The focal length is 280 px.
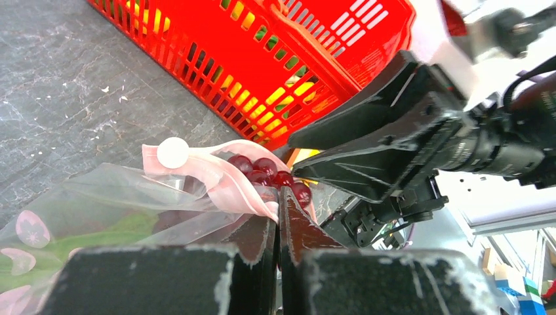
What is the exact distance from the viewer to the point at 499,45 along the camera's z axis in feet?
0.541

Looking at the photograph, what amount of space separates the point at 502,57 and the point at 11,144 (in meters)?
0.467

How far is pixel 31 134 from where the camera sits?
331 mm

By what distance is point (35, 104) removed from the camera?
1.130ft

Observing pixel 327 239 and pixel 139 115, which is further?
pixel 139 115

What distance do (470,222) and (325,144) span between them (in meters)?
0.729

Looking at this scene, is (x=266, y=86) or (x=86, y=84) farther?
(x=86, y=84)

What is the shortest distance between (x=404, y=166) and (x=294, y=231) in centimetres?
15.4

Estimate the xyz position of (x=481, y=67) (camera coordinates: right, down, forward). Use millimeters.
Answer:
(129, -59, 182)

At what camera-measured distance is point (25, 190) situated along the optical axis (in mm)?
309

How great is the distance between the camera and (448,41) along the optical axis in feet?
0.657

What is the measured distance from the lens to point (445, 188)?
1.533 ft

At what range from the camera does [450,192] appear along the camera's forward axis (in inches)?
18.53

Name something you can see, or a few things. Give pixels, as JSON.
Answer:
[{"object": "pink zipper", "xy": [225, 187]}]

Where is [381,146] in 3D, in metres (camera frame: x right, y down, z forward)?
(0.070, -0.009, 0.202)

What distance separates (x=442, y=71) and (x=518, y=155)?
0.324ft

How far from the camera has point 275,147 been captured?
455 millimetres

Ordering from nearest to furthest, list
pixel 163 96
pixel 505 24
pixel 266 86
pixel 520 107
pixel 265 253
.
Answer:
pixel 265 253, pixel 505 24, pixel 520 107, pixel 266 86, pixel 163 96
